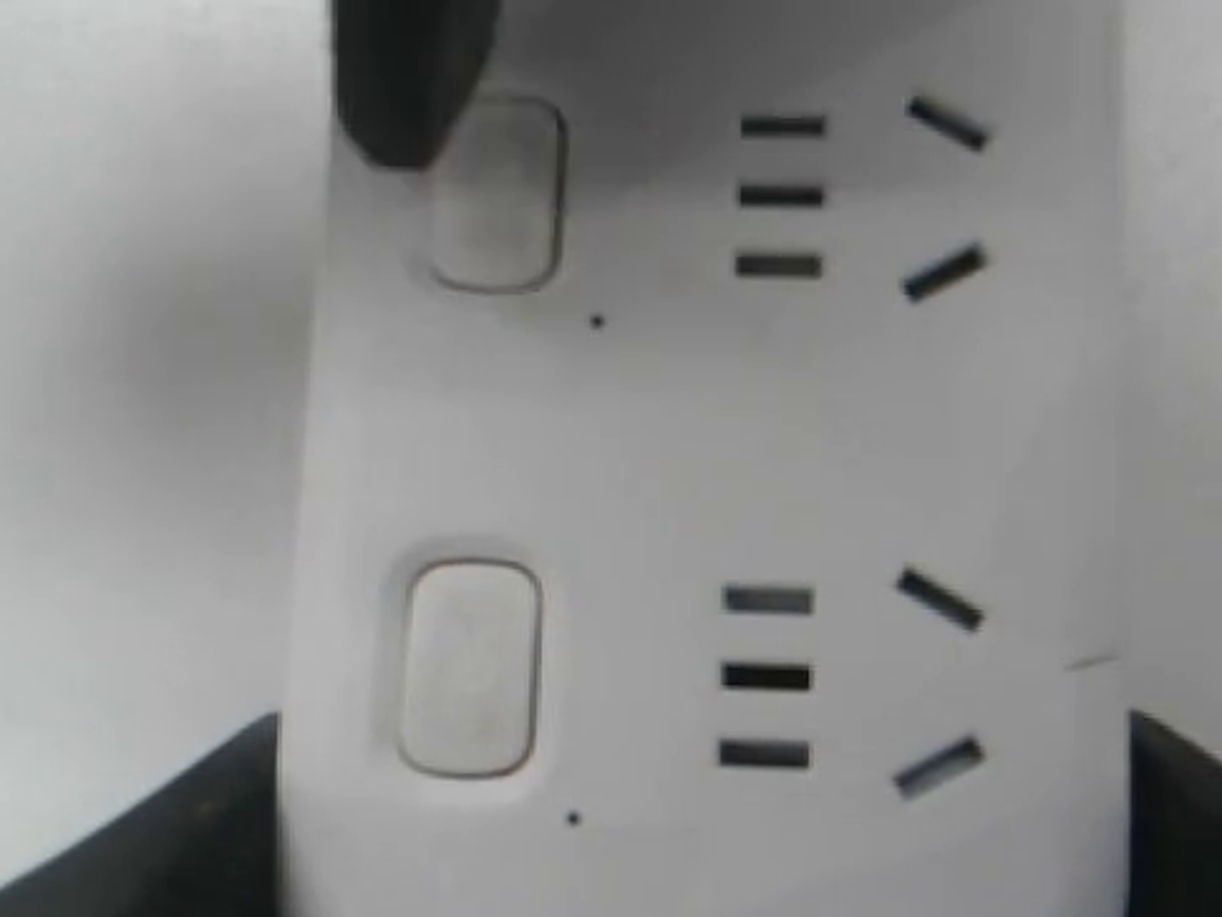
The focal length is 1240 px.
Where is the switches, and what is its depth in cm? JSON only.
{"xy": [492, 197], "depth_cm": 10.6}
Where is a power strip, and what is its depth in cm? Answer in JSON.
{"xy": [704, 479], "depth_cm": 10.0}
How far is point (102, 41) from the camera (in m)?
0.140
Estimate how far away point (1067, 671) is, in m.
0.098
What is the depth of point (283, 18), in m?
0.140
